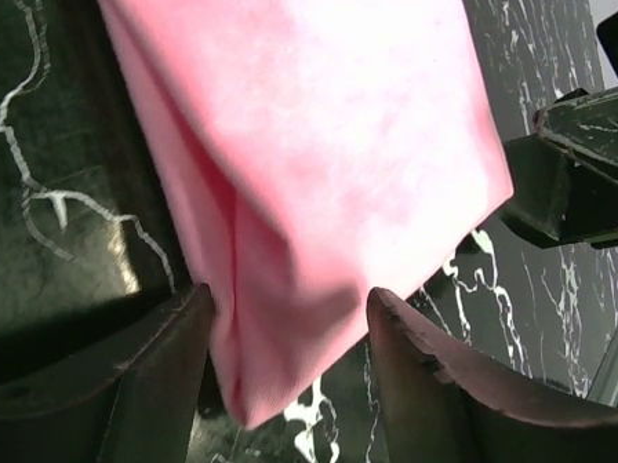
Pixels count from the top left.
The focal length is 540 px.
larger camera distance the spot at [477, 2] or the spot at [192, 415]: The spot at [477, 2].
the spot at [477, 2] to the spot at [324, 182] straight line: 248 mm.
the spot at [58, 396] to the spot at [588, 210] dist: 288 mm.
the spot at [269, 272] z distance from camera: 143 mm.
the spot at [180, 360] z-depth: 121 mm.
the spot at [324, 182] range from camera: 153 mm.
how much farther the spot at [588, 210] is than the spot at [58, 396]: 218 mm.
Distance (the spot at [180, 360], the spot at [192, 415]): 24 mm.
